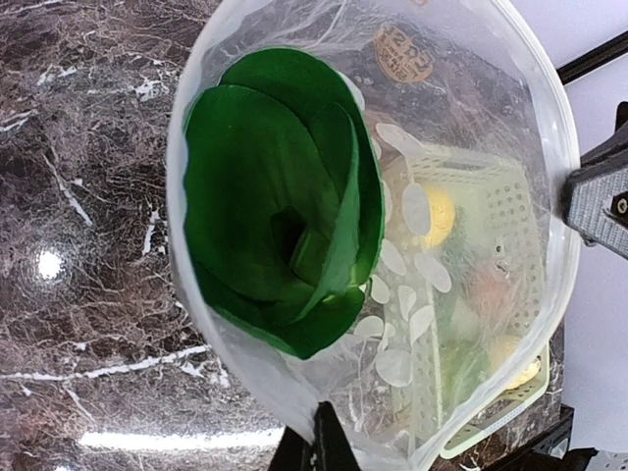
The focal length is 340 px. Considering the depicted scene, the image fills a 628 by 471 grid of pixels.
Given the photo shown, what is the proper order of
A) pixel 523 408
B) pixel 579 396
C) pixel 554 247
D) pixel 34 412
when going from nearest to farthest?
pixel 554 247 < pixel 34 412 < pixel 523 408 < pixel 579 396

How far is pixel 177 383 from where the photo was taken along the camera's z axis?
25.0 centimetres

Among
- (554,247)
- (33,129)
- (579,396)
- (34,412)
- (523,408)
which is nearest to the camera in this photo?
(554,247)

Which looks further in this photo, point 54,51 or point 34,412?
point 54,51

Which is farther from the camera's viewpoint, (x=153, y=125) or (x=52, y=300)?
(x=153, y=125)

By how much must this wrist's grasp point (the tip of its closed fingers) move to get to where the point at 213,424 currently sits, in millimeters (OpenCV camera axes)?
(-82, 108, 161)

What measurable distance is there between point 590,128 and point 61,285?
0.893 meters

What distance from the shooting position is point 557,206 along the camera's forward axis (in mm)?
87

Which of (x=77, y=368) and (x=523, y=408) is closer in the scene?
(x=77, y=368)

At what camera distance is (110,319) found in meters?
0.239

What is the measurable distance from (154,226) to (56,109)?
15.8 centimetres

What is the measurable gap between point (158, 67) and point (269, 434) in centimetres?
37.1

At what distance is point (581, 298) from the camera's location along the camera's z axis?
1.696 feet

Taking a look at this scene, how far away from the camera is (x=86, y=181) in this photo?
0.248 metres

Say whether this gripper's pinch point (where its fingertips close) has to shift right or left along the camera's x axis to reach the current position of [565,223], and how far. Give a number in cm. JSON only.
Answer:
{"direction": "right", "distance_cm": 7.9}

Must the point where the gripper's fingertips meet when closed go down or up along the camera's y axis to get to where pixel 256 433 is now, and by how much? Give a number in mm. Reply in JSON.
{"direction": "down", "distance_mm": 122}

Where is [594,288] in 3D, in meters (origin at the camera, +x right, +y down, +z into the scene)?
(0.576, 0.104, 0.494)

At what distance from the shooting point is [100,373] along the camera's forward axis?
0.226 meters

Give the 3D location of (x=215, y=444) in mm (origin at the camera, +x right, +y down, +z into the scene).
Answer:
(-79, 182, 250)

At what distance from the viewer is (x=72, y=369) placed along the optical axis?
216 mm

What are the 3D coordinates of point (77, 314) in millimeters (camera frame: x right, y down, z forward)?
(-188, 64, 228)

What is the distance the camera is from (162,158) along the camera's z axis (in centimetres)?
27.9

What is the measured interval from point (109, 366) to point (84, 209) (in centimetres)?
13.3

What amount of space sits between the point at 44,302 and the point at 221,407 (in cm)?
17.6

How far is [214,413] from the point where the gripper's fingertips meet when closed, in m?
0.207

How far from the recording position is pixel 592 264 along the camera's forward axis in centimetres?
50.3

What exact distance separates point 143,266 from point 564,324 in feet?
2.433
